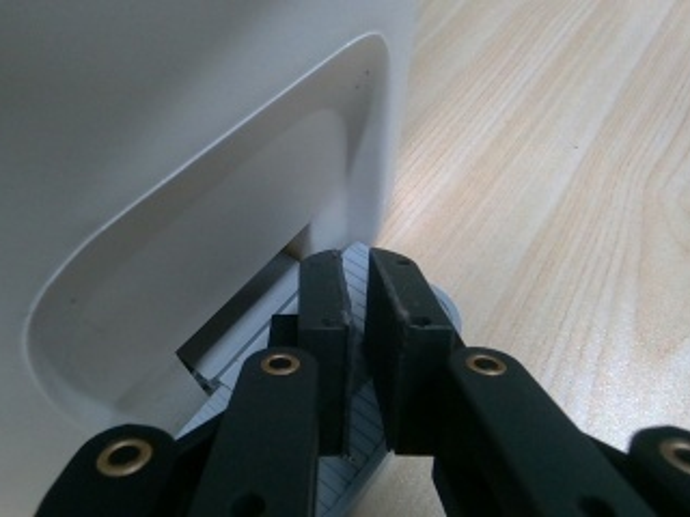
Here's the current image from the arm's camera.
[INFO] greater camera distance (pixel <473, 459>, pixel <481, 324>): pixel <481, 324>
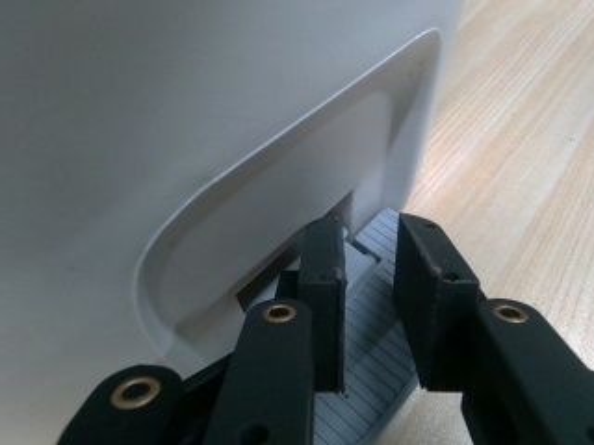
[INFO] greater camera distance (the ribbed pedal at <368, 366>, the white bin at <127, 139>): the ribbed pedal
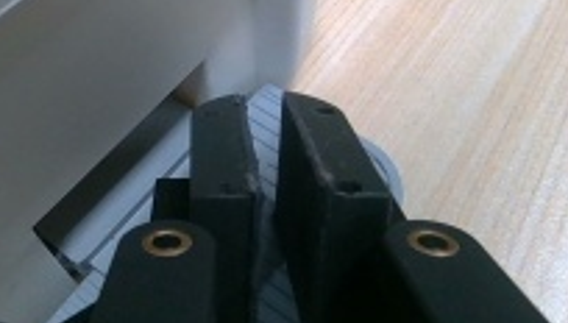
[INFO] greater camera distance (pixel <6, 146>, the grey pedal at <274, 254>): the grey pedal at <274, 254>
